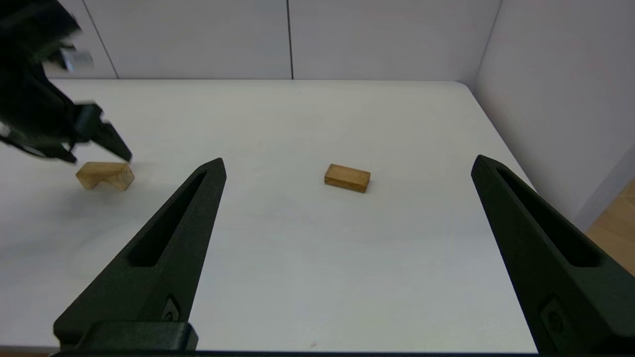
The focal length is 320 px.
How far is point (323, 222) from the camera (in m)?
0.386
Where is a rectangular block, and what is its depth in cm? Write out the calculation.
Location: (348, 177)
Opposite edges: (325, 172), (368, 183)
Size in pixels = √((368 − 325)² + (183 − 172)²) = 44 px
Physical size ≈ 6.0 cm
Depth = focal length × physical size ÷ size in pixels = 320 × 6.0 ÷ 44 = 43.6 cm
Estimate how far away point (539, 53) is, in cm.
47.9
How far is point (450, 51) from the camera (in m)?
0.642
